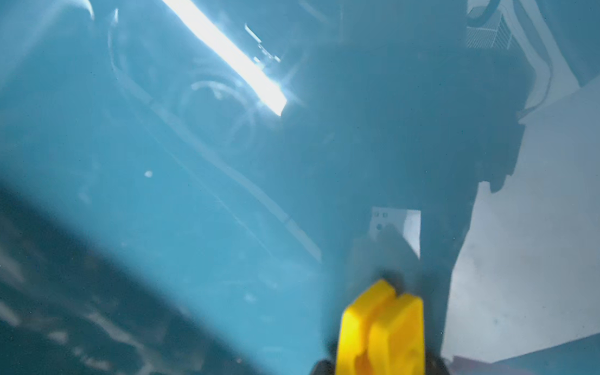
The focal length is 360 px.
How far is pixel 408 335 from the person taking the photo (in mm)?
79

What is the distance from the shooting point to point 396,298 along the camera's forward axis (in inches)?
3.16

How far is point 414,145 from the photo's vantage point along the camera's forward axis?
0.194ft

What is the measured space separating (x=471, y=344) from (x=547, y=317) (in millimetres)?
19

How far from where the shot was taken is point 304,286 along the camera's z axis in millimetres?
86

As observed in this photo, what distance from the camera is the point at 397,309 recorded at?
78mm

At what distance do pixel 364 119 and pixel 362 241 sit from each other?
0.025m

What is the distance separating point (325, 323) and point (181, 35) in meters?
0.066

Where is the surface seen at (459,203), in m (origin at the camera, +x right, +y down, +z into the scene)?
(0.030, 0.003, 0.064)

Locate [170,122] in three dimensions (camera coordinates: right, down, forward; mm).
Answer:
(-22, -11, 70)

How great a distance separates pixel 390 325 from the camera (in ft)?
0.246

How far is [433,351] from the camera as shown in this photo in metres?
0.091

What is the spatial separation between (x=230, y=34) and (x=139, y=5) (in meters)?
0.013

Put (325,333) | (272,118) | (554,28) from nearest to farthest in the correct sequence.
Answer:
(554,28)
(272,118)
(325,333)

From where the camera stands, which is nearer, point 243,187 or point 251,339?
point 243,187

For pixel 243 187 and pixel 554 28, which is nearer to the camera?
pixel 554 28

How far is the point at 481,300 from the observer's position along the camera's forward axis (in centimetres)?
7.8

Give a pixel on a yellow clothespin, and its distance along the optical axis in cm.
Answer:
(382, 354), 7.6 cm
